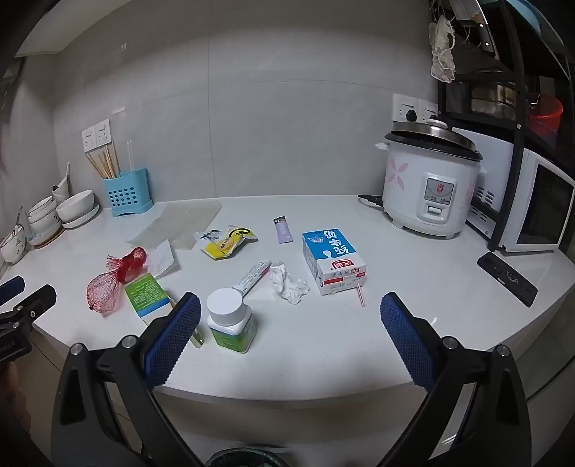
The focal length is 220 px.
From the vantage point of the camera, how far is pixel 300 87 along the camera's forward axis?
1.613 feet

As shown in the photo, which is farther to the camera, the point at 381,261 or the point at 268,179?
the point at 268,179

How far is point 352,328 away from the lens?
0.247 metres

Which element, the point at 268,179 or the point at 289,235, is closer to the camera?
the point at 289,235

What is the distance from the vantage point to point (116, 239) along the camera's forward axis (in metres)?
0.433

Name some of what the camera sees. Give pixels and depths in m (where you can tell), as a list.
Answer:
- white bench [323, 359]: 0.212 m
- pill bottle [230, 323]: 0.196 m
- black shelving rack [517, 108]

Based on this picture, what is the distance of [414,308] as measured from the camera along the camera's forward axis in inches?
10.51

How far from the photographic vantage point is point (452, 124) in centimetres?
47.4

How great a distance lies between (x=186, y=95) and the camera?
480 mm

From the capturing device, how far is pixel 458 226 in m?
0.397

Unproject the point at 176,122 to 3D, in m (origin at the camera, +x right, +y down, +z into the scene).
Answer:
(-0.336, -0.323, 0.516)

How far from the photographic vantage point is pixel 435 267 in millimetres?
342

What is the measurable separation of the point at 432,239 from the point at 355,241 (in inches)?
7.48

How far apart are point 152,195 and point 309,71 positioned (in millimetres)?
613

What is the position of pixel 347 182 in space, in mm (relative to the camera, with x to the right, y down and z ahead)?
(160, -154, 628)

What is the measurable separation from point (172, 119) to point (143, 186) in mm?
220

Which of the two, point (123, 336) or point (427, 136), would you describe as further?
point (427, 136)

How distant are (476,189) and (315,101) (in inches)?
19.31
